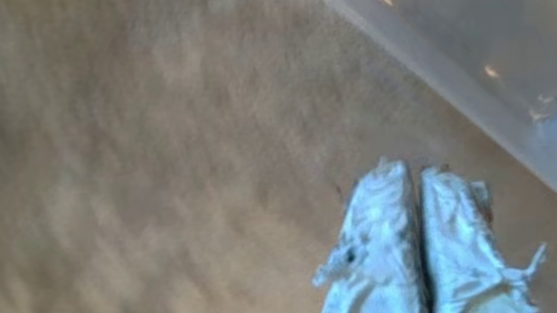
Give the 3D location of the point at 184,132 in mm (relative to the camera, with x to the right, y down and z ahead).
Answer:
(-55, -13, 370)

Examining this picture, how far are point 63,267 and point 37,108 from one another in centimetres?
10.7

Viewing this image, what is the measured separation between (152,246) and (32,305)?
0.105 meters

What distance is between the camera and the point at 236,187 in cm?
37.1

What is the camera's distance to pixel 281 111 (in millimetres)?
353

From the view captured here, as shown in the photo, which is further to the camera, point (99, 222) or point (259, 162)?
point (99, 222)

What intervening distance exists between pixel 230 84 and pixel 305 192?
77 millimetres

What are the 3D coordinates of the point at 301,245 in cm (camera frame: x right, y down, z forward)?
(1.5, 5.7, 36.9)

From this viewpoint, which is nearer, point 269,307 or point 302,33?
point 302,33

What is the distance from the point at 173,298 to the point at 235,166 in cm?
10.5

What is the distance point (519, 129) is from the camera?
322mm

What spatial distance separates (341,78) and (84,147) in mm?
168

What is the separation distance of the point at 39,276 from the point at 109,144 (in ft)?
0.370

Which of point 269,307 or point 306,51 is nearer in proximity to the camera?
point 306,51

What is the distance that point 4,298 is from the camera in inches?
16.94

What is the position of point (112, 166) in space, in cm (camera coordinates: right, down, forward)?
(-10.2, 0.8, 38.7)

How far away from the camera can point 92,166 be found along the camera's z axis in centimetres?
39.0

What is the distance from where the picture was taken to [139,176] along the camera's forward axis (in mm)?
384

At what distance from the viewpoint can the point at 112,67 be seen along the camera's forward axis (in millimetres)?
372

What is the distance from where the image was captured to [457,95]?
0.327 meters

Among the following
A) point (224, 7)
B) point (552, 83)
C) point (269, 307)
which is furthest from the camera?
point (269, 307)

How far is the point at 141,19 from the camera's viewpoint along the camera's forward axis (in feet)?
1.184

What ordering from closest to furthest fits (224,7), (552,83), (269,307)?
(552,83)
(224,7)
(269,307)
